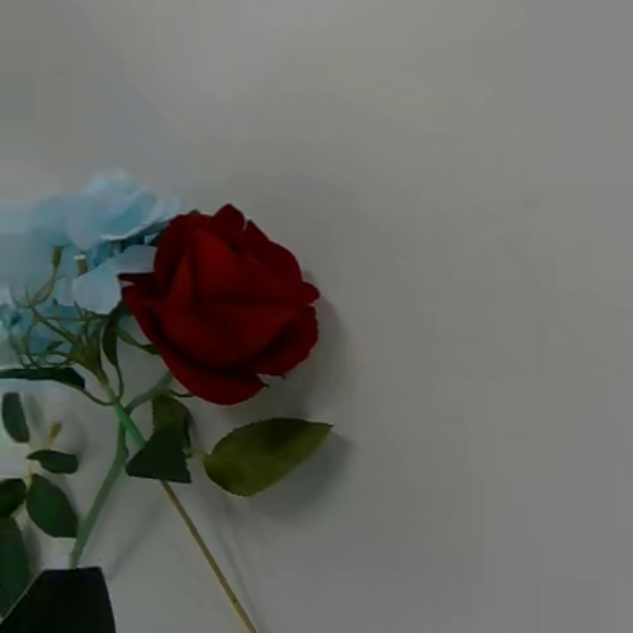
Looking at the red flower at (221,304), how wide is it? Tell me briefly.
Answer: Roughly 3.0 in.
In this picture, how far from the camera is the red flower at (221,304)? Tell me briefly.
Answer: Close to 10.7 in.
